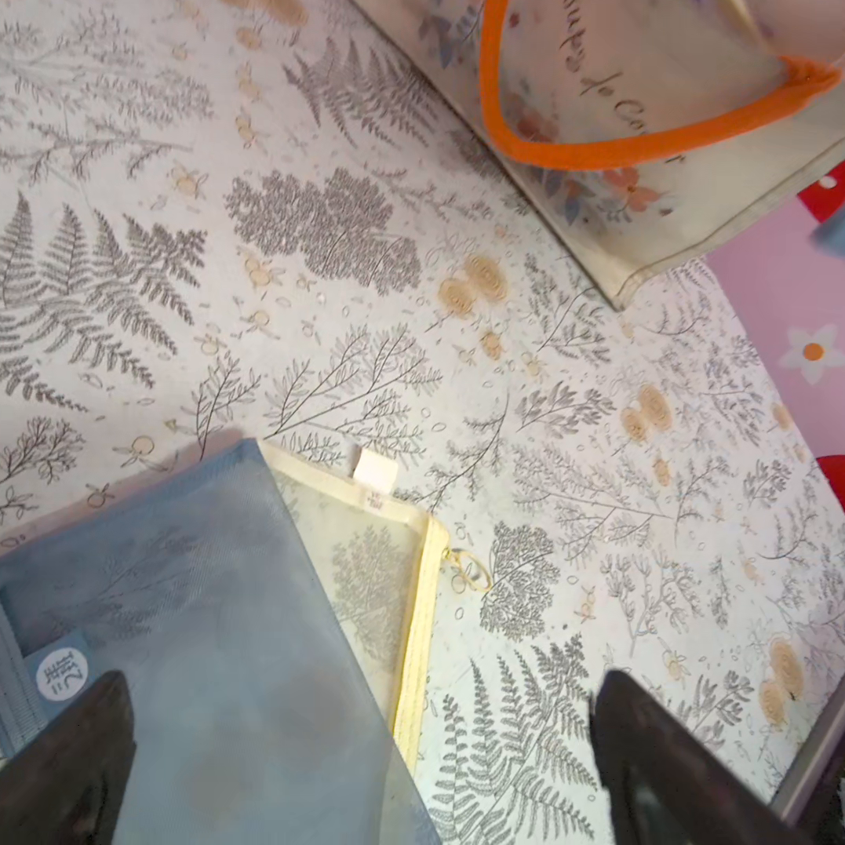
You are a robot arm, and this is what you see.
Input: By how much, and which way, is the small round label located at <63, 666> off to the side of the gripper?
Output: 10.5 centimetres left.
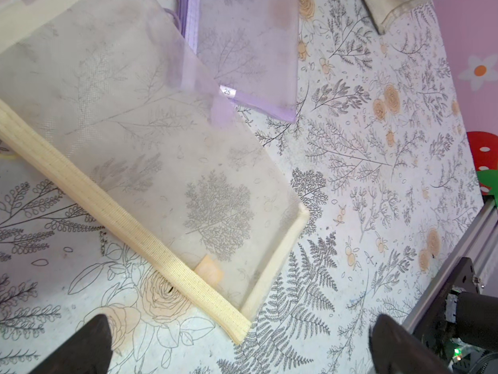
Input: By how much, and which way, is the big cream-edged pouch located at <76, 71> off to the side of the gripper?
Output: 10.1 centimetres left.
